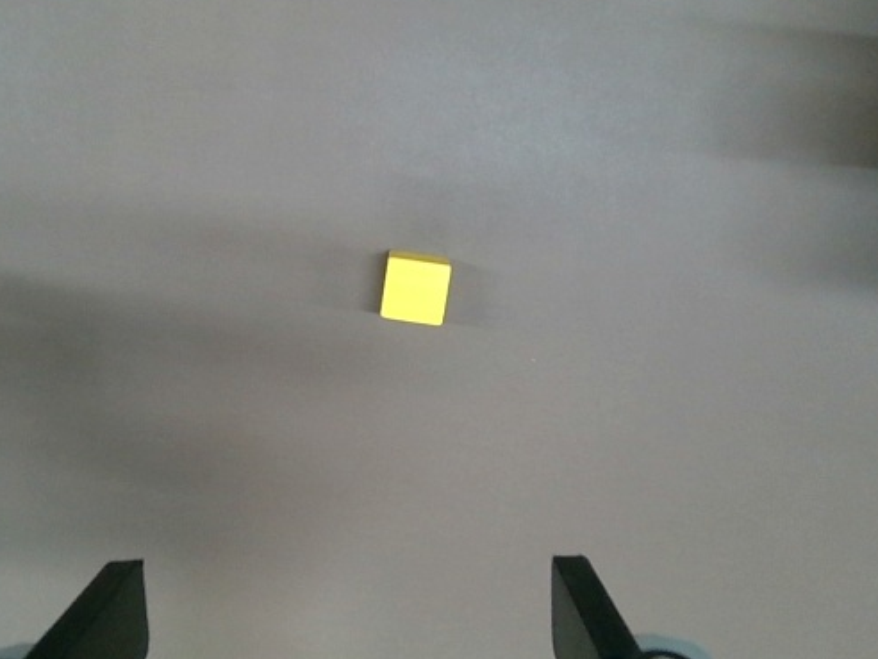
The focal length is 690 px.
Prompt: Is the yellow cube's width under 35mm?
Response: no

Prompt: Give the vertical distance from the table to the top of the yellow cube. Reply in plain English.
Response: Measured up from the table, the highest point of the yellow cube is at 48mm.

